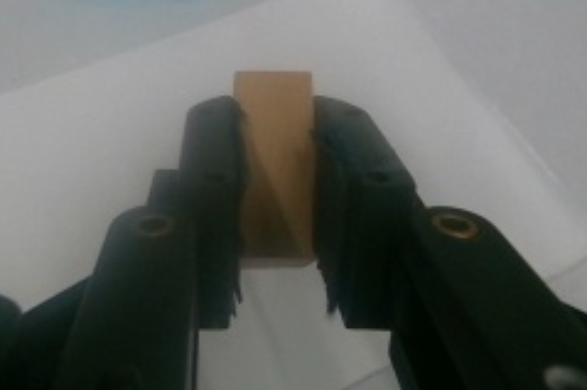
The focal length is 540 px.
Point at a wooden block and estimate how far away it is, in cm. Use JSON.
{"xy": [273, 165], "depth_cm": 9.8}
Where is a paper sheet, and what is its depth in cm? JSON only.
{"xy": [79, 190], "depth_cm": 14.1}
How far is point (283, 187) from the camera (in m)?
0.10
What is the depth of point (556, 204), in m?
0.14
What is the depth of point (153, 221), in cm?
7.4
